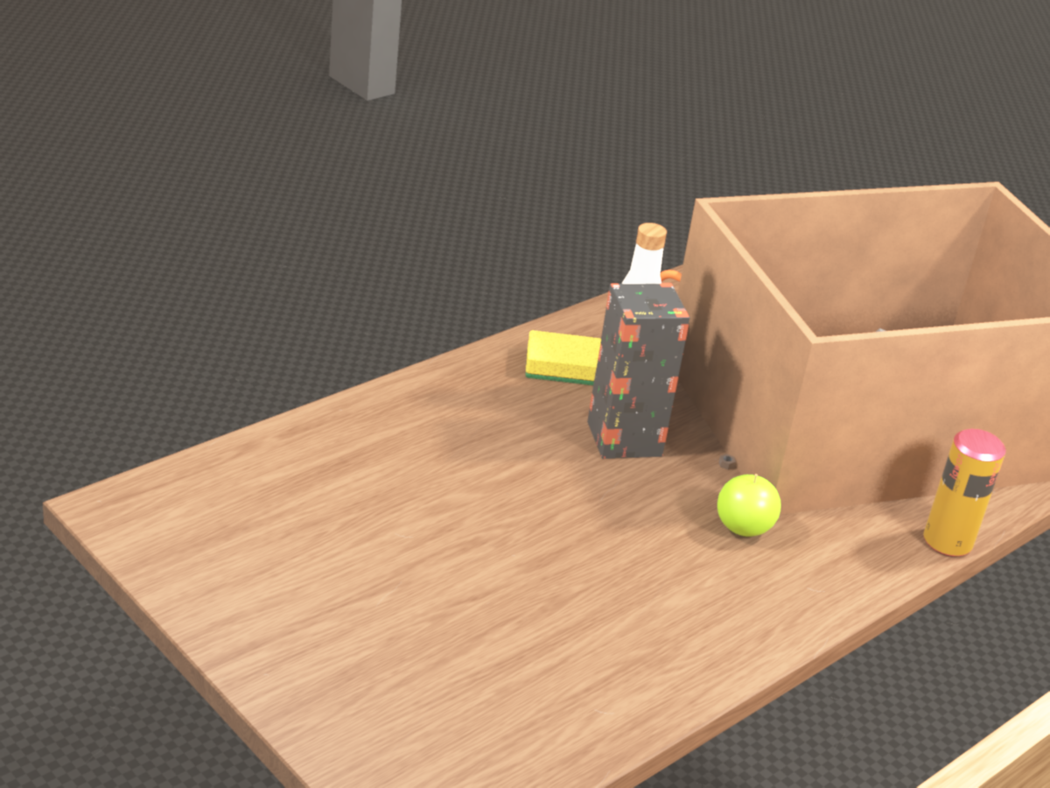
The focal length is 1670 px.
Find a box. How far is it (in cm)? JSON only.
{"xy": [637, 369], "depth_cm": 177.2}
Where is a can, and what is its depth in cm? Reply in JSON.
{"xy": [964, 492], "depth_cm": 171.1}
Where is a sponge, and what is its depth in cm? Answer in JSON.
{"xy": [562, 357], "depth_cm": 194.0}
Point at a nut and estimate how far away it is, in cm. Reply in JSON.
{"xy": [727, 461], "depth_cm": 184.2}
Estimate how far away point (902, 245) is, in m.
2.01
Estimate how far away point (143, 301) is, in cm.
360.6
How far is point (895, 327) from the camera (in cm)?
208.7
